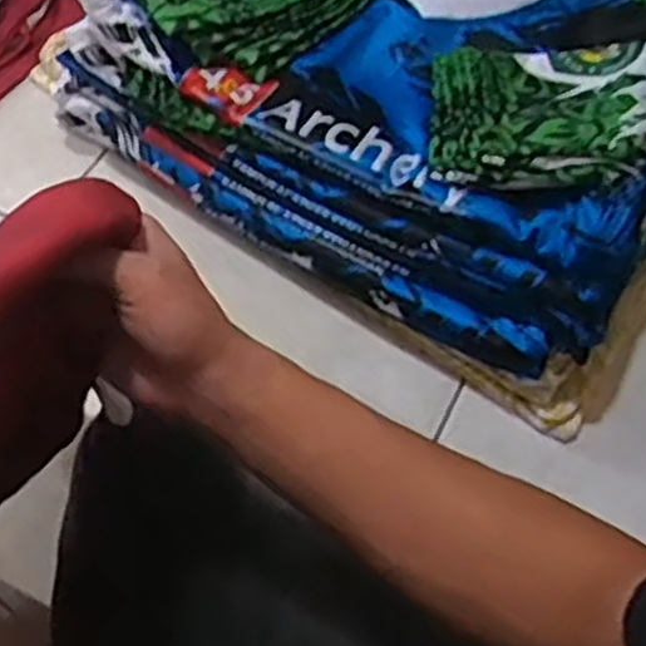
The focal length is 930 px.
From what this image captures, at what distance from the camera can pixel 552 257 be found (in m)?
0.696

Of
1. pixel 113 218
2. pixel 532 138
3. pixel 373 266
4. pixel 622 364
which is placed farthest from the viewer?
pixel 622 364

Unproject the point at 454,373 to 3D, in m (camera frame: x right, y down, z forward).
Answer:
(0.105, 0.039, 0.799)

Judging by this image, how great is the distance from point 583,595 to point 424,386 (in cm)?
34.2

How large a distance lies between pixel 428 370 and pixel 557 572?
13.07 inches

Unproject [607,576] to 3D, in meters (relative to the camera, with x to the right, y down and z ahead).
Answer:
(0.132, 0.118, 0.486)

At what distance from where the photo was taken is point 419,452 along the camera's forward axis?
494 millimetres

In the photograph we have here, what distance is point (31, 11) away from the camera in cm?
92.6

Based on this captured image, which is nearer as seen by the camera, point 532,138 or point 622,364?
point 532,138

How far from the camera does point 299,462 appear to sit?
475 millimetres

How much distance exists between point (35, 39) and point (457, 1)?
0.425 m

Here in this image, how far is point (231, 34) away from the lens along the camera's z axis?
75.6cm

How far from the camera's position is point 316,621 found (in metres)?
0.586

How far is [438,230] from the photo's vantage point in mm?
727

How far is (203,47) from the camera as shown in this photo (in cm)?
74.6

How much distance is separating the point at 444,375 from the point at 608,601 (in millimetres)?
337

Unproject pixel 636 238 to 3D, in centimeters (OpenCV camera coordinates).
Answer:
(22.4, -6.4, 71.6)

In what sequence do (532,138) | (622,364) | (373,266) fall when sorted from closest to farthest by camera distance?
(532,138) → (373,266) → (622,364)

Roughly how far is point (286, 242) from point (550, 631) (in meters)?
0.407

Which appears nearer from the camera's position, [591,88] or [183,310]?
[183,310]

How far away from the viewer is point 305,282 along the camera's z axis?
2.680 ft

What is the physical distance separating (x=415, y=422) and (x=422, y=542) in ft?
1.128
